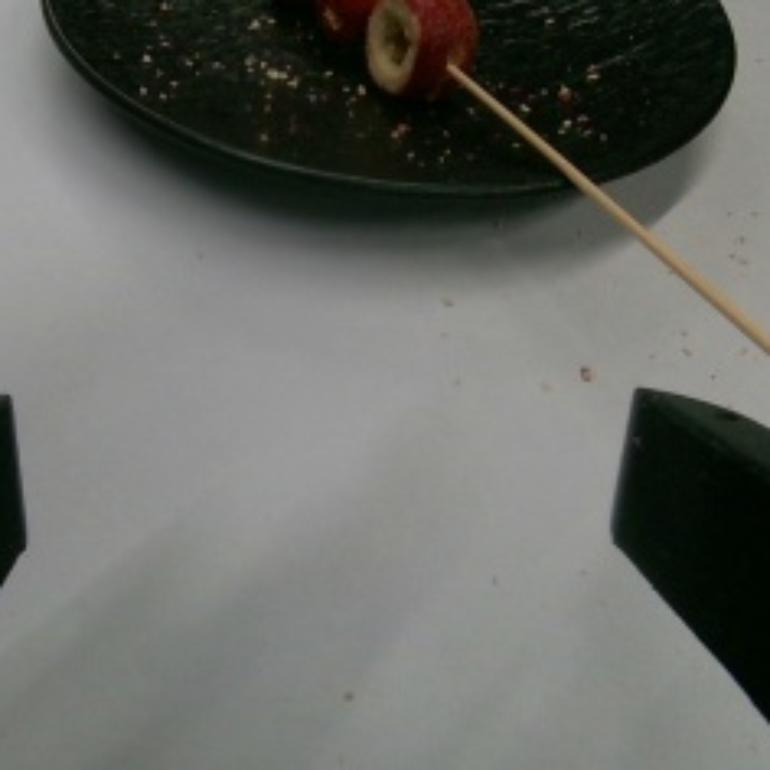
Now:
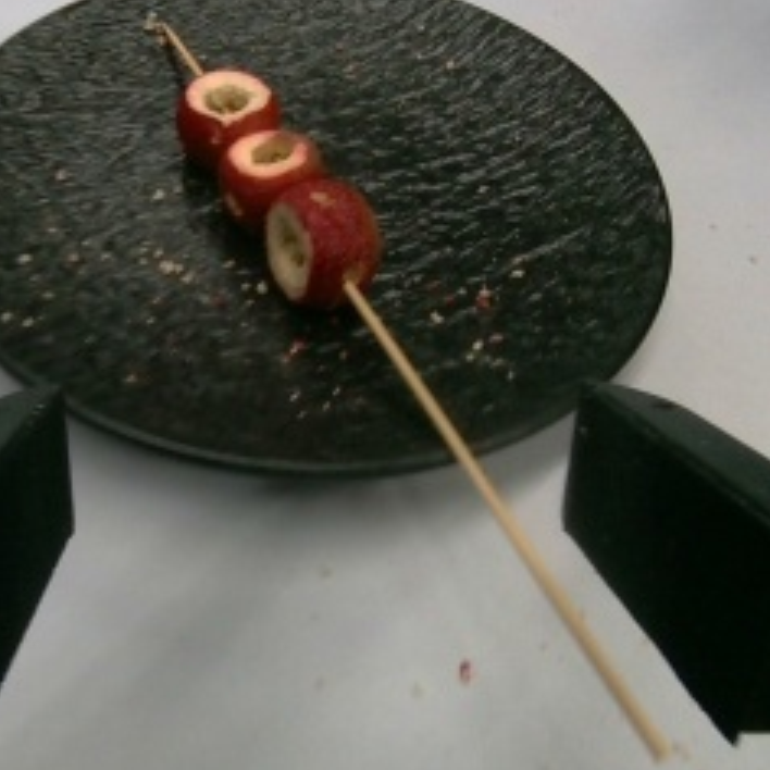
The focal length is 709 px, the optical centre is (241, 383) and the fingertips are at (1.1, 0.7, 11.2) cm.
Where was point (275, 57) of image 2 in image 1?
out of view
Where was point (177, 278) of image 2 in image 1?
[284, 83]
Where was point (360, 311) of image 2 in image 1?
[462, 90]
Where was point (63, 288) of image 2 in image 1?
[185, 81]
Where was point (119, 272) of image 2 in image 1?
[231, 76]
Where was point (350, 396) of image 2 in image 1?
[460, 156]
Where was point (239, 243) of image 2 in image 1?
[335, 60]
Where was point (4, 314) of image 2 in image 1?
[141, 88]
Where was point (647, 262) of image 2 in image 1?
[714, 58]
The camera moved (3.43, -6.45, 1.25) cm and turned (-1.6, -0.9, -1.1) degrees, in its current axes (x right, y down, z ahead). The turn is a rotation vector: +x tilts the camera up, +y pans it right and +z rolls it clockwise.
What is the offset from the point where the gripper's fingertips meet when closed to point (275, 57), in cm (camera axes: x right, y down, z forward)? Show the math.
Same point in image 1: out of view, so can't triangulate
Estimated depth ≈ 24.5 cm
Right of the camera = (x - centre x) · depth / focal length = (275 - 241) · 24.5 / 709 = 1.2 cm
Down from the camera = (y - centre y) · depth / focal length = (57 - 383) · 24.5 / 709 = -11.3 cm
From the fingertips = (right, down, depth) - fingertips = (1.2, -11.3, 24.5) - (1.1, 0.7, 11.2) = (0.1, -12.0, 13.3) cm
Between the fingers? no
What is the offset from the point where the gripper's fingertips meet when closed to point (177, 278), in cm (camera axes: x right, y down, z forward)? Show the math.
Same point in image 1: (284, 83)
Lens distortion: small
With the camera's turn undone = (284, 83) rotated by (1.6, 0.9, 1.1) degrees = (302, 60)
Parallax in y = 60 - 278 = -218 px
Pixels from centre = 60 - 383 = -323 px
Depth = (focal length · move down - pixels from centre · move ahead) / parallax = (709 · (-6.45) - (-323) · 1.25) / (-218) = (-4573.05 - (-403.75)) / (-218) = -4169.3 / (-218) = 19.1 cm
Right of the camera = (x - centre x) · depth / focal length = (177 - 241) · 19.1 / 709 = -1.7 cm
Down from the camera = (y - centre y) · depth / focal length = (278 - 383) · 19.1 / 709 = -2.8 cm
From the fingertips = (right, down, depth) - fingertips = (-1.7, -2.8, 19.1) - (1.1, 0.7, 11.2) = (-2.8, -3.5, 7.9) cm
Between the fingers? no
